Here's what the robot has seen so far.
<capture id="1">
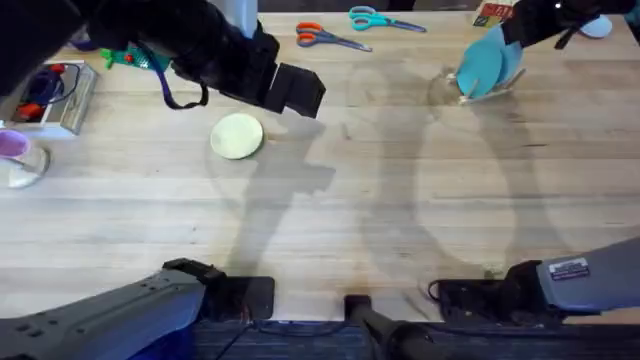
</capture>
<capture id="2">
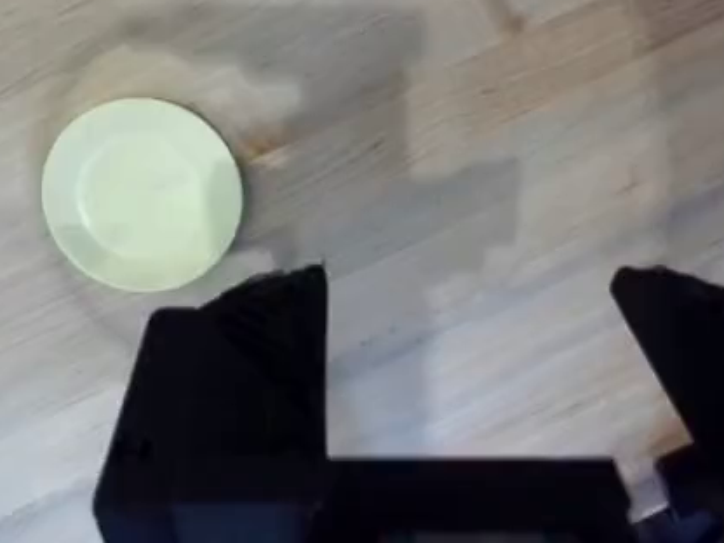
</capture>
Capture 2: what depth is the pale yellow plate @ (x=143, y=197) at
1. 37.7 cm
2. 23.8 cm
1
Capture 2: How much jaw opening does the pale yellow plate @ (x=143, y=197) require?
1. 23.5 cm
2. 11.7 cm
2
